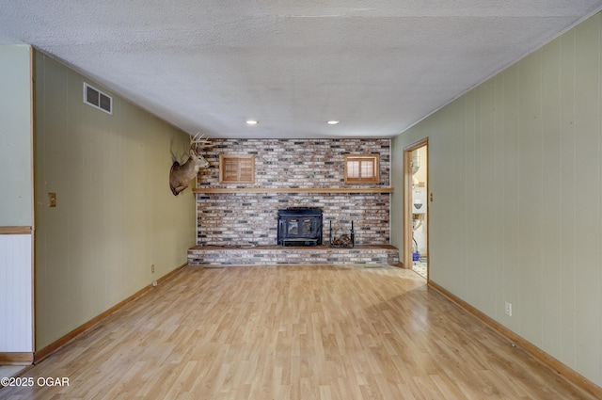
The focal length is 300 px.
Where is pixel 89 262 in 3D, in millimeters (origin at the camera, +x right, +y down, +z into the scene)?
(-2119, 623, 2965)

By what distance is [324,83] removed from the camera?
3.06 metres

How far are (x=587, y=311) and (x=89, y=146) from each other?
4.36 m

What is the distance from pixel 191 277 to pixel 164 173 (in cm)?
173

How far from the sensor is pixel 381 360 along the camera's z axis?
7.68ft

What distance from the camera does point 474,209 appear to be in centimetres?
326

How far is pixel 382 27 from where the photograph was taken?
2039 mm

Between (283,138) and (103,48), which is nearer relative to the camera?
(103,48)

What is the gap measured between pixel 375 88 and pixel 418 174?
13.9 ft

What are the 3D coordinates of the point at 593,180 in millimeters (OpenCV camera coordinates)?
(1900, -128, 1922)

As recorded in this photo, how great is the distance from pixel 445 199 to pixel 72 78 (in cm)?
436

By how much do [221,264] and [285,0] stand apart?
4825 millimetres

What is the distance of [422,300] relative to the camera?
372 centimetres

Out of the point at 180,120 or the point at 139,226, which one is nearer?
the point at 139,226

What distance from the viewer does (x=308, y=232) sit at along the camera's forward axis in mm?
6035

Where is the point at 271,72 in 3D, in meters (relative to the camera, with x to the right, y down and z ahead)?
(-0.28, -1.20, 2.79)

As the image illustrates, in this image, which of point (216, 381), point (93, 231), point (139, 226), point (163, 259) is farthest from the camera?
point (163, 259)

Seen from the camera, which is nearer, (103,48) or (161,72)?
(103,48)

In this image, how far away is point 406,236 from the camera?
5.36 metres

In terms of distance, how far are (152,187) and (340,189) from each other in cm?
340

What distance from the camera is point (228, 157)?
6211mm

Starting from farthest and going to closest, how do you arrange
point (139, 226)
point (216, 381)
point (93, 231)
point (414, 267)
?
point (414, 267) > point (139, 226) > point (93, 231) > point (216, 381)

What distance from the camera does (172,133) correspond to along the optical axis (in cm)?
503
